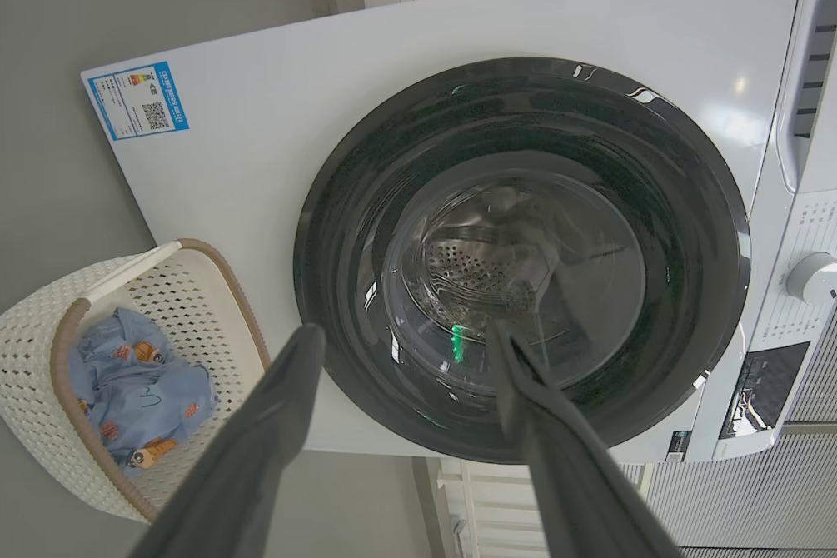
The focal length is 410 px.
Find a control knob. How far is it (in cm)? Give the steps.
Pixel: (817, 277)
Opposite edges: (804, 301), (829, 254)
Size in the image = √((829 - 804)² + (301 - 254)²) = 53 px
True size ≈ 5.2 cm
Depth = focal length · true size / size in the image = 410 · 5.2 / 53 = 40.2 cm
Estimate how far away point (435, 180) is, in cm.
41.5
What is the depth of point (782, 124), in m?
0.349
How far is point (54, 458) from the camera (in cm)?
33.8
